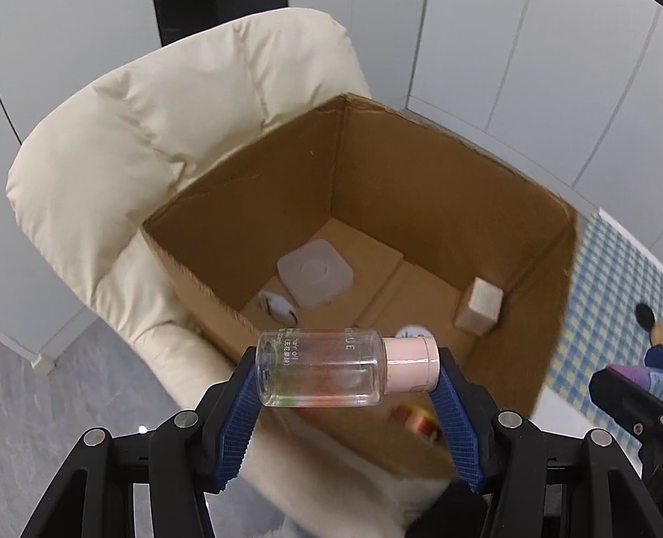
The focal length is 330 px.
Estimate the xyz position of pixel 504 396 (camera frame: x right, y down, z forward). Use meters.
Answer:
(0.131, 0.098, 0.215)

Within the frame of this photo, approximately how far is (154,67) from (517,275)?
0.498 meters

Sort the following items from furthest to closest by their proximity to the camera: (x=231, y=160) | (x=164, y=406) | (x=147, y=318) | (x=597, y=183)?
(x=597, y=183) > (x=164, y=406) > (x=147, y=318) > (x=231, y=160)

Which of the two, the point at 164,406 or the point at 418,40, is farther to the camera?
the point at 418,40

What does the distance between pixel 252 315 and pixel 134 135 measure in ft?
0.863

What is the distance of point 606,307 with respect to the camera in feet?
1.280

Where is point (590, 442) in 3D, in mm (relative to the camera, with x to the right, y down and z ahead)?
(64, 44, 55)

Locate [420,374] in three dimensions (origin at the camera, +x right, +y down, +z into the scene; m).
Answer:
(0.028, 0.034, 0.099)

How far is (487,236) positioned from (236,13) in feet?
2.509

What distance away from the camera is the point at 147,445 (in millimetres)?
67

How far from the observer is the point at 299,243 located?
0.467 m

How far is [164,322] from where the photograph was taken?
12.19 inches

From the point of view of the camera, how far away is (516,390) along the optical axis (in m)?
0.202

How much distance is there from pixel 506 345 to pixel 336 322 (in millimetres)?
206

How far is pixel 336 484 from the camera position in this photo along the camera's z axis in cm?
23.7

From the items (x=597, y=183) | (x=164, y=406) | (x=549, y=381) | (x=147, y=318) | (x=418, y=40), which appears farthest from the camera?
(x=418, y=40)

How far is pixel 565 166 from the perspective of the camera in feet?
3.561

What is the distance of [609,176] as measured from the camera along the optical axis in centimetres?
93.9

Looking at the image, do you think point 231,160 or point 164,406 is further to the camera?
point 164,406

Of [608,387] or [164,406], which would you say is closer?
[608,387]

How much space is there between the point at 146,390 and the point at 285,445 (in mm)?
686

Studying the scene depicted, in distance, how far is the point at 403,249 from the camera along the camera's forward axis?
46.5cm

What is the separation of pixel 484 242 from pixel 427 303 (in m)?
0.117
